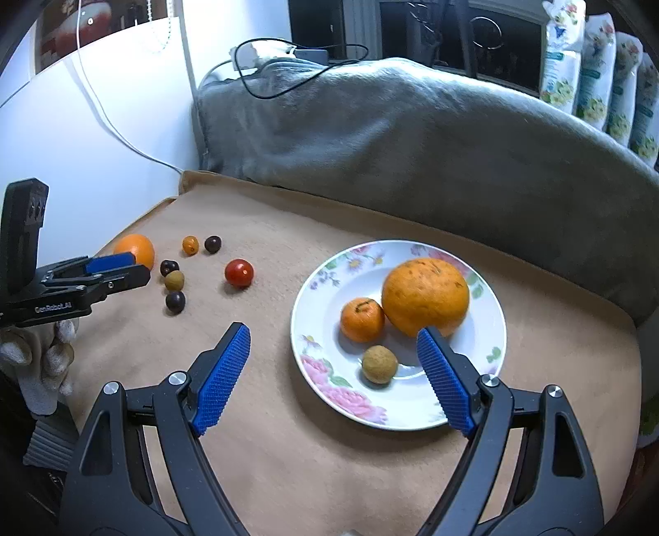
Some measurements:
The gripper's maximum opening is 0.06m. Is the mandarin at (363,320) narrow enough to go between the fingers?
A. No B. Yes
B.
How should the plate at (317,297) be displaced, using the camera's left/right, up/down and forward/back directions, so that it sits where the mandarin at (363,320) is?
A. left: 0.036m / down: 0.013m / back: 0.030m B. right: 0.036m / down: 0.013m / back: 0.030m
B.
